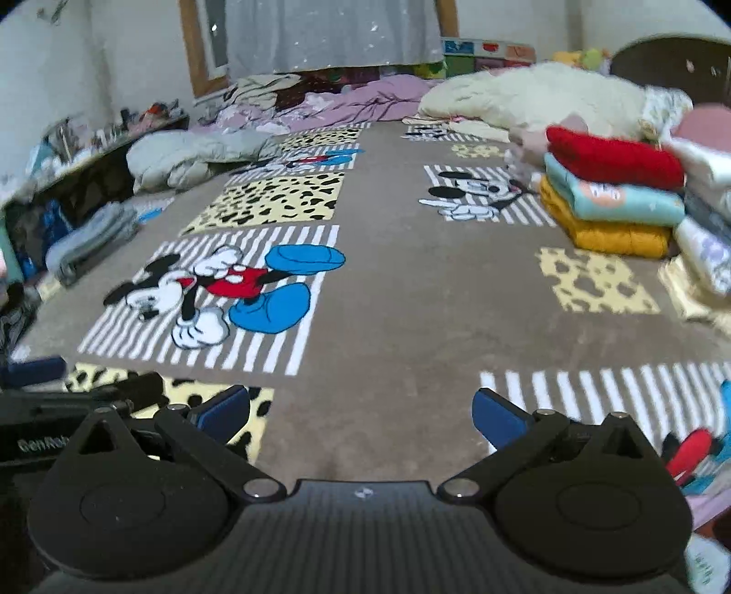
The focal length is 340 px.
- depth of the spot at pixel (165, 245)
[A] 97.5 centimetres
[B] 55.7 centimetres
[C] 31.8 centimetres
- B
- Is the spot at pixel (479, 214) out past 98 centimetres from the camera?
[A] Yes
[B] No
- B
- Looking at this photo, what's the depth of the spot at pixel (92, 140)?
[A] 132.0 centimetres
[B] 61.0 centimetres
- A
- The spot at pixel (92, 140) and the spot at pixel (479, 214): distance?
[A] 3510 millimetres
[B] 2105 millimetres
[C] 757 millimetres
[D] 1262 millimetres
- B
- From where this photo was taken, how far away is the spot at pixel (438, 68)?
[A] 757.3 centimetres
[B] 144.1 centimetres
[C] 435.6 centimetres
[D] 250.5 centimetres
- B
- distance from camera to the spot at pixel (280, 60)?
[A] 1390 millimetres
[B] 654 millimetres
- A
